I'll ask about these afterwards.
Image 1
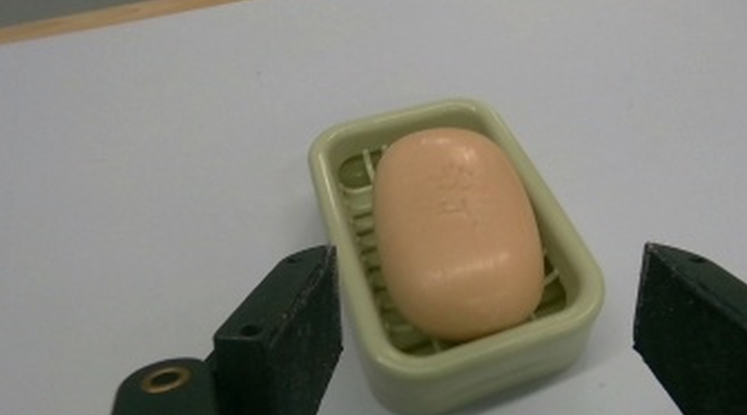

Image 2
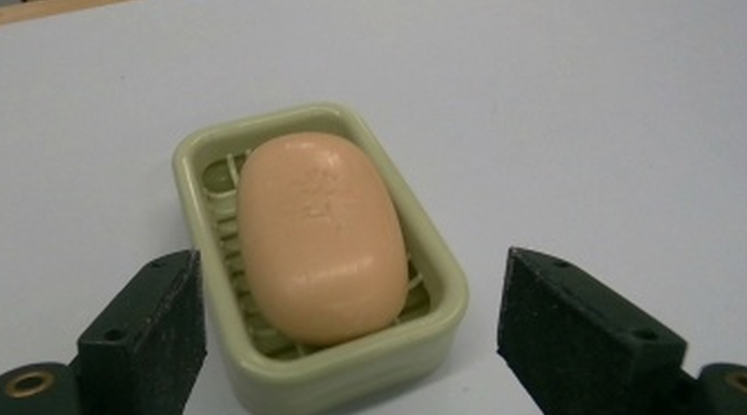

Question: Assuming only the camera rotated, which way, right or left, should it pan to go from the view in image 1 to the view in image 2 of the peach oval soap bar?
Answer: Right

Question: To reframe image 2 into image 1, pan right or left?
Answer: Left

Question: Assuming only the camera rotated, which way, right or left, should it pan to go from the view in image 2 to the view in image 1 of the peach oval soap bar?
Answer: Left

